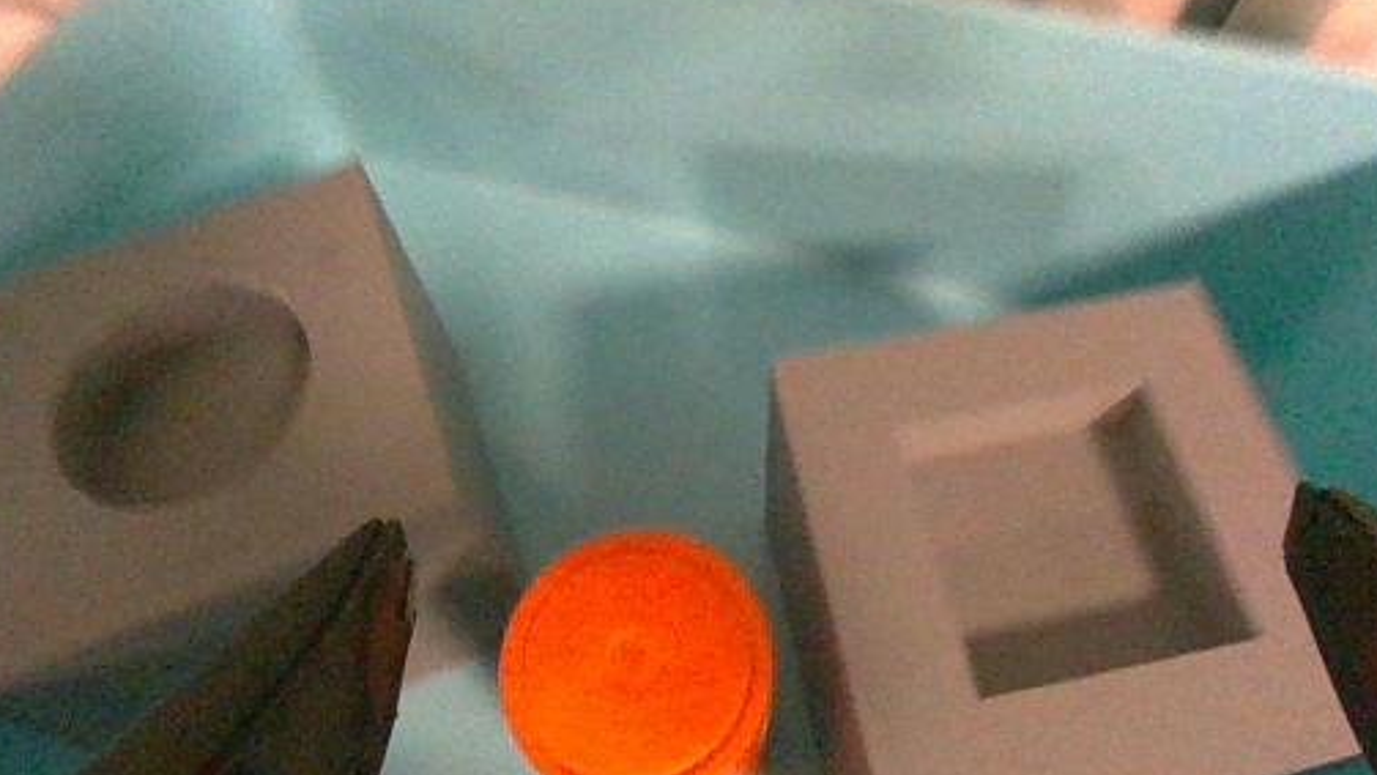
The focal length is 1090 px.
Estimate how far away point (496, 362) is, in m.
0.312
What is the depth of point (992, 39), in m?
0.244
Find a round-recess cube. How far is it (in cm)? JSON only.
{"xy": [179, 423], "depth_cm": 22.0}
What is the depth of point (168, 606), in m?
0.189
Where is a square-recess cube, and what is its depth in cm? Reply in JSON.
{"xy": [1049, 557], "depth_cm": 19.6}
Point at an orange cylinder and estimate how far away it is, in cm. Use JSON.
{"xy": [636, 680], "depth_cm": 17.8}
